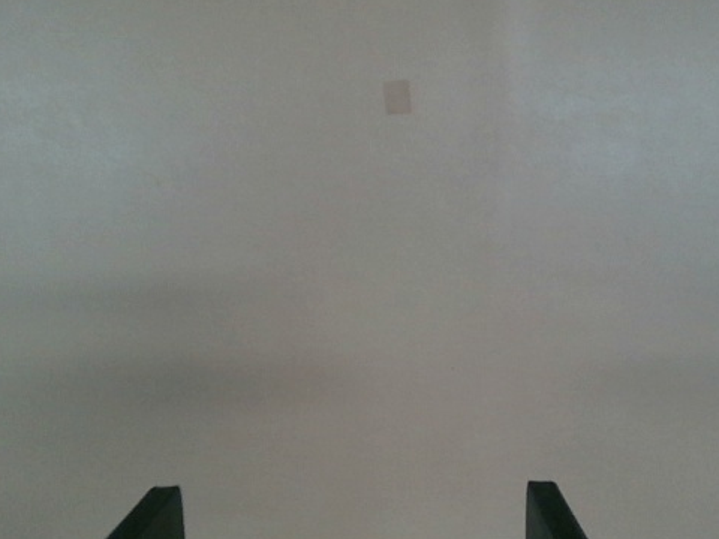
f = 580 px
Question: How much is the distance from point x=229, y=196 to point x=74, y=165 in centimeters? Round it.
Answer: 14 centimetres

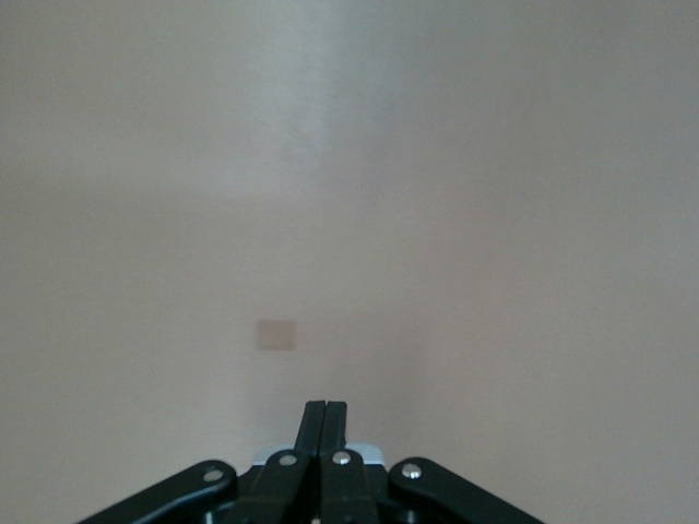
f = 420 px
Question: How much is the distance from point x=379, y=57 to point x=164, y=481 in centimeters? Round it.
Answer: 30 centimetres

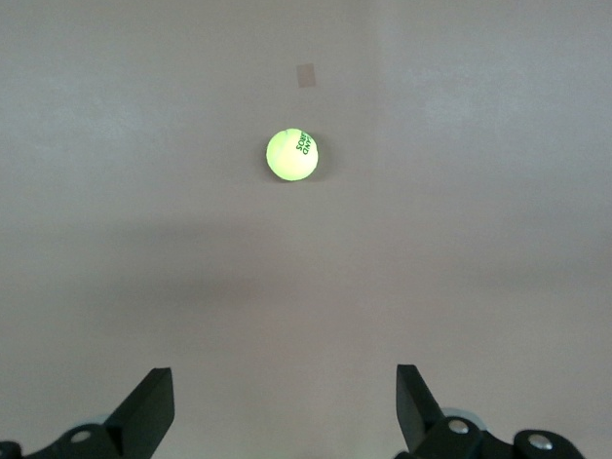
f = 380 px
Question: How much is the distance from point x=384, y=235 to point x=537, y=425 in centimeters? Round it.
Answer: 42 centimetres

